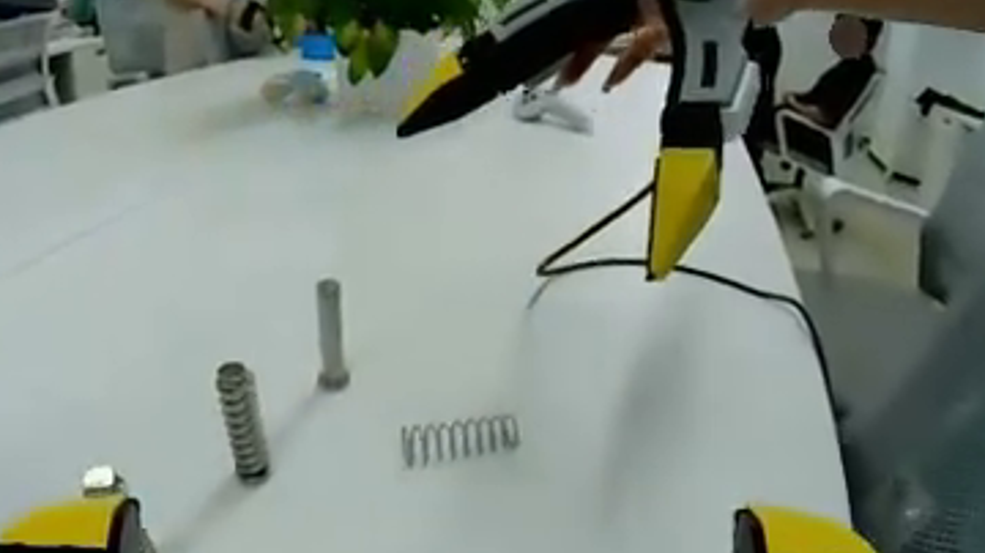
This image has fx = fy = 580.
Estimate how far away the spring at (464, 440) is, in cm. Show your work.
Real span ≈ 5.5 cm
Edges: (402, 448), (519, 434)
Apparent span = √((519 - 402)² + (448 - 434)²) = 118 px
Distance = focal length · real span / apparent span = 580 · 5.5 / 118 = 27.0 cm
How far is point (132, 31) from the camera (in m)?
2.079
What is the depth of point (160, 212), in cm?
48.1
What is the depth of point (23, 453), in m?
0.213
